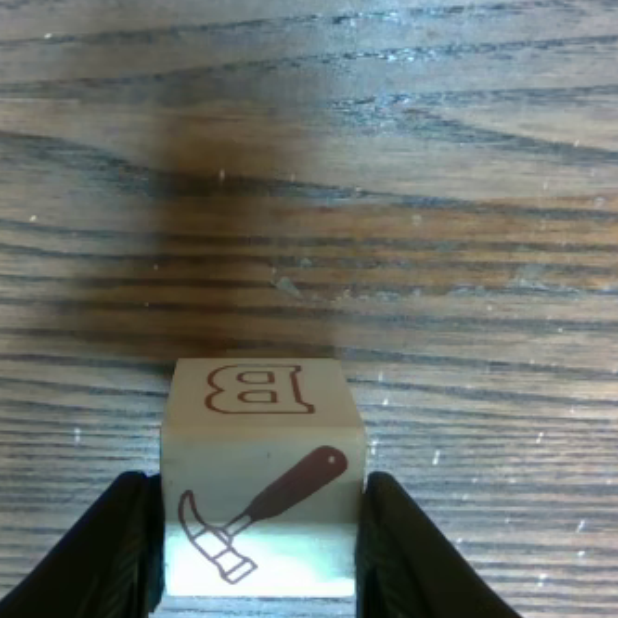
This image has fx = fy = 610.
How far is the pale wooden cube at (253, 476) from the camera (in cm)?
8.8
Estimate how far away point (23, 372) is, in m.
0.12
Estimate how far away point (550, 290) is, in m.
0.11
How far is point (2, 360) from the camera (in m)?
0.12
